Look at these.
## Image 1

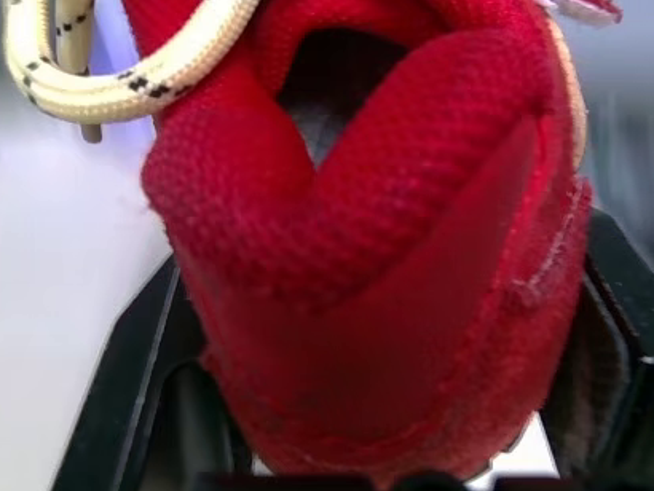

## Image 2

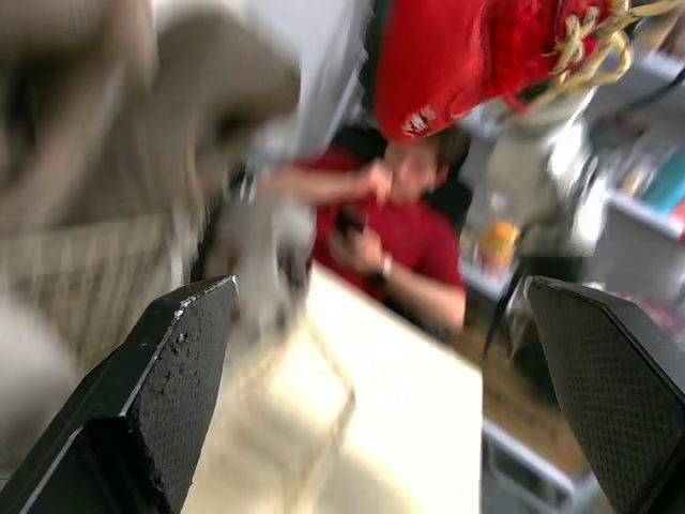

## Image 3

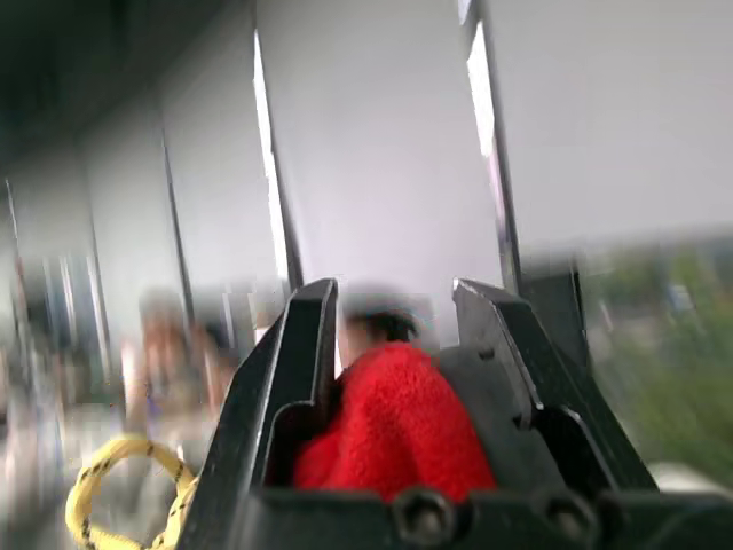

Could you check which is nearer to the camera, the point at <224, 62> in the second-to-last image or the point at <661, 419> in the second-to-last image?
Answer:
the point at <661, 419> in the second-to-last image
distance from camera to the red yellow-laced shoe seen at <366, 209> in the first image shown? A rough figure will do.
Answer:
52 mm
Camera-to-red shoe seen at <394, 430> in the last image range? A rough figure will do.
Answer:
66 mm
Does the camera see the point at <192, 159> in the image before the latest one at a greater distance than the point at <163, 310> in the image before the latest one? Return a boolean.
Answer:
true
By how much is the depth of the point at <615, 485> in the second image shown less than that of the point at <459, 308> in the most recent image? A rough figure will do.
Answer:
38 mm
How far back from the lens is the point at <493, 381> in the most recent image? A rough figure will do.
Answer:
76 mm
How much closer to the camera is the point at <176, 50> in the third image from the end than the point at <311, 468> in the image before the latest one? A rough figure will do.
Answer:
307 mm
